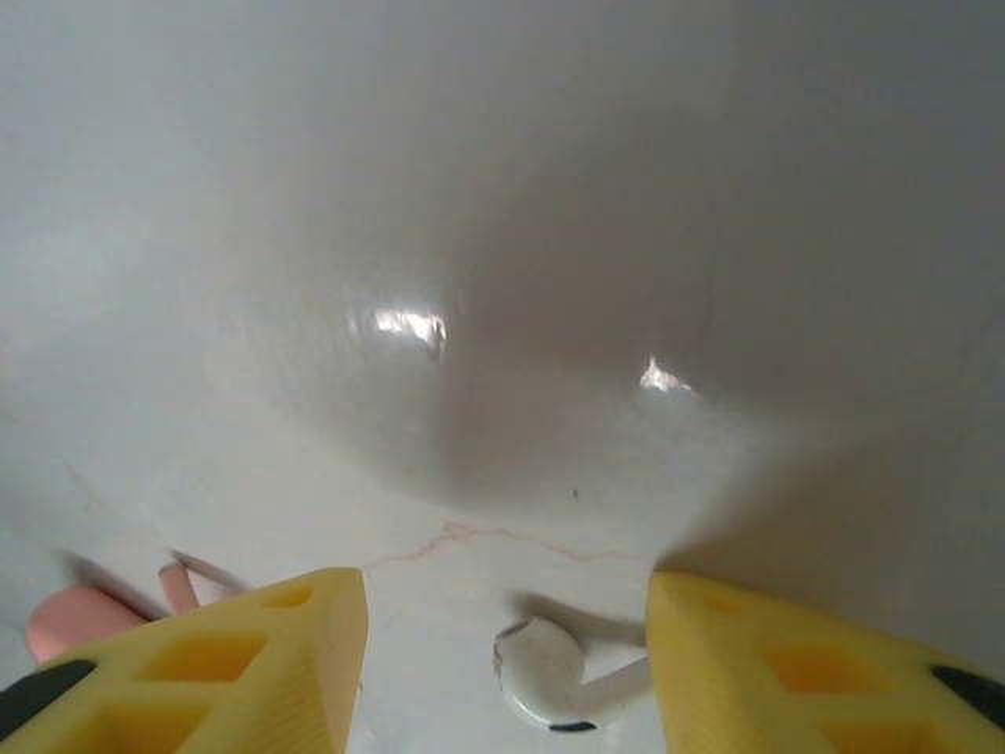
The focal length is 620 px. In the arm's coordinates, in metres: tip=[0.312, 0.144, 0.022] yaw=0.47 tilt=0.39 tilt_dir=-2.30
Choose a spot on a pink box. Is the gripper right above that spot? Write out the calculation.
Pink box: at (71, 621)
Spot straight below the gripper: (524, 560)
Error right in the image: about -0.131 m
Error up in the image: about -0.074 m
Image right, in the arm's axes = (cos(yaw), sin(yaw)) = (cos(0.47), sin(0.47)) = (0.892, 0.453)
Image up, in the arm's axes = (-sin(yaw), cos(yaw)) = (-0.453, 0.892)
Move = error right * image right + error up * image up = -0.131 * (0.892, 0.453) + (-0.074) * (-0.453, 0.892) = (-0.083, -0.125) m
Target = tip + move = (0.312, 0.144) + (-0.083, -0.125) = (0.229, 0.019) m
Length of the move = sqrt((-0.083)^2 + (-0.125)^2) = 0.150 m
Lined up (within 0.02 m)? 0.150 >= 0.02, so no
